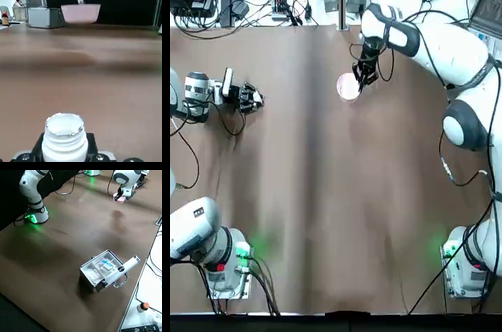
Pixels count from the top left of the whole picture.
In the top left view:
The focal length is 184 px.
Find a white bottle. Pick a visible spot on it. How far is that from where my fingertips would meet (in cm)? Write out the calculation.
Where the fingertips would meet: at (68, 142), depth ≈ 15.6 cm
White bottle: at (64, 156), depth ≈ 11.7 cm
Forward = object depth - fingertip depth = 11.7 - 15.6 = -3.9 cm
Right of the fingertips ≈ 0.0 cm
Down from the fingertips ≈ -0.4 cm
Total distance = sqrt(forward^2 + right^2 + down^2) = sqrt((-3.9)^2 + 0.0^2 + (-0.4)^2) = 3.9 cm
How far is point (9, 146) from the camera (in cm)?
18.1
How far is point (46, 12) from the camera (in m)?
1.10
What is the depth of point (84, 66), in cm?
43.6
